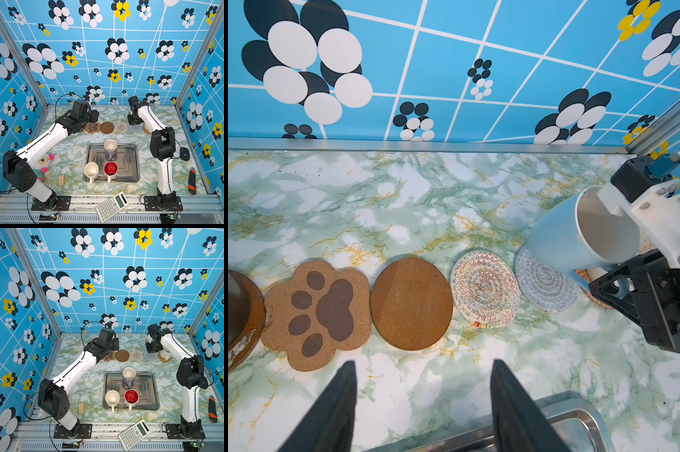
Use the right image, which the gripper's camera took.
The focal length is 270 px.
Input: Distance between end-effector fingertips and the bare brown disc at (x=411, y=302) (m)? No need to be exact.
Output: approx. 0.26 metres
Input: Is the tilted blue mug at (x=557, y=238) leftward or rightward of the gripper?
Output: right
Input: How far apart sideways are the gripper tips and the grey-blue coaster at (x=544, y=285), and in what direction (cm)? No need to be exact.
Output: 19 centimetres right
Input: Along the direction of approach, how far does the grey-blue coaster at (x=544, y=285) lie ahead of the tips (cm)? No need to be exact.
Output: approx. 26 centimetres
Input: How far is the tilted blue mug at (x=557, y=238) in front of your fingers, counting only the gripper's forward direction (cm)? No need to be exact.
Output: approx. 21 centimetres
